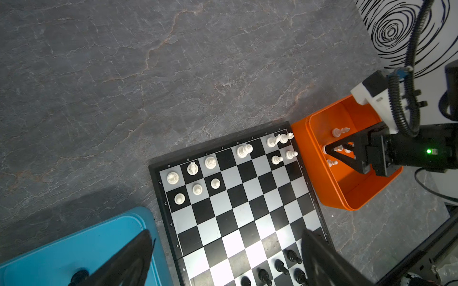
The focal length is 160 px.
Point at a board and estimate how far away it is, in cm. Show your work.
Position in the image: (234, 227)
Edge pixels: (168, 241), (315, 196)
Size in pixels = √((315 − 168)² + (241 − 196)²) = 154 px
Physical size ≈ 28.0 cm
Depth = focal length × physical size ÷ size in pixels = 160 × 28.0 ÷ 154 = 29.1 cm
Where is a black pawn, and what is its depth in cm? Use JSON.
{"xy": [280, 267], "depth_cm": 27.3}
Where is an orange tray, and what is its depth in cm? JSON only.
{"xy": [347, 183], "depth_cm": 36.4}
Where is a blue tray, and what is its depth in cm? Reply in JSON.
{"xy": [46, 266], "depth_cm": 21.6}
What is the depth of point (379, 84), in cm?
24.4
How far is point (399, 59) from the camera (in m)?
0.487
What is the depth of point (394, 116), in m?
0.201
